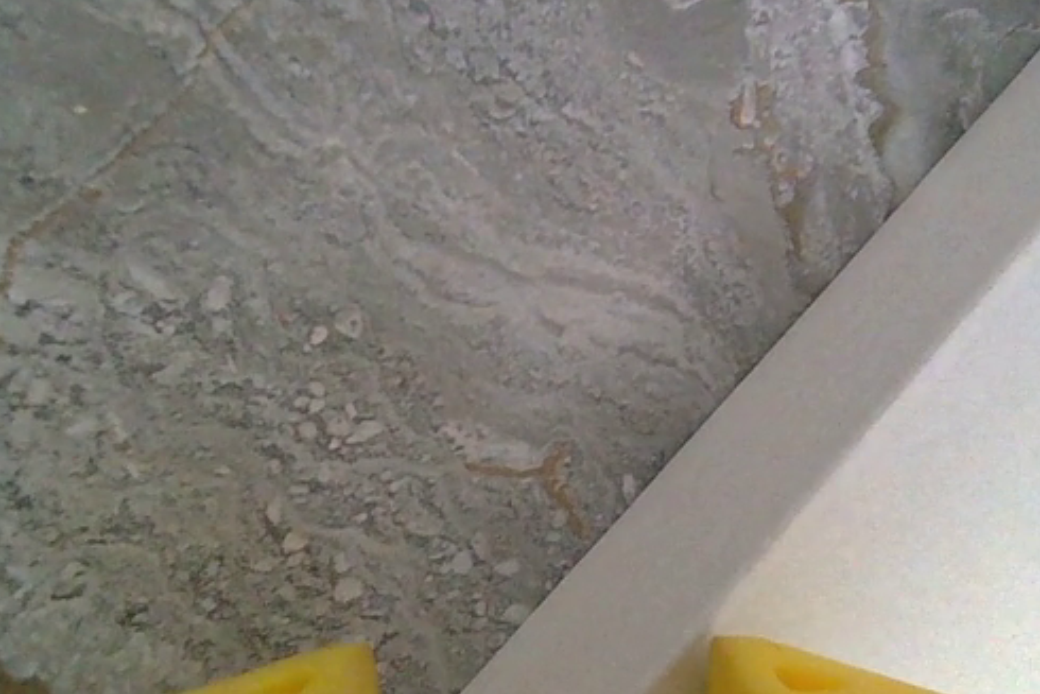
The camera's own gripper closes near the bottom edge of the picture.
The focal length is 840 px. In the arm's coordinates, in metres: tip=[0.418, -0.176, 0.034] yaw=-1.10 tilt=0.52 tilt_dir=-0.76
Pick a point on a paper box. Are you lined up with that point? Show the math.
Paper box: pixel (1024, 414)
Spot straight below the gripper: (535, 686)
Error right in the picture ~ 0.065 m
Error up in the picture ~ 0.024 m
Picture right, in the arm's axes = (cos(yaw), sin(yaw)) = (cos(-1.10), sin(-1.10)) = (0.454, -0.891)
Picture up, in the arm's axes = (-sin(yaw), cos(yaw)) = (0.891, 0.454)
Move = error right * picture right + error up * picture up = 0.065 * (0.454, -0.891) + 0.024 * (0.891, 0.454) = (0.051, -0.047) m
Target = tip + move = (0.418, -0.176) + (0.051, -0.047) = (0.469, -0.223) m
Length of the move = sqrt(0.051**2 + (-0.047)**2) = 0.069 m
Lined up (within 0.02 m)? 0.069 >= 0.02, so no
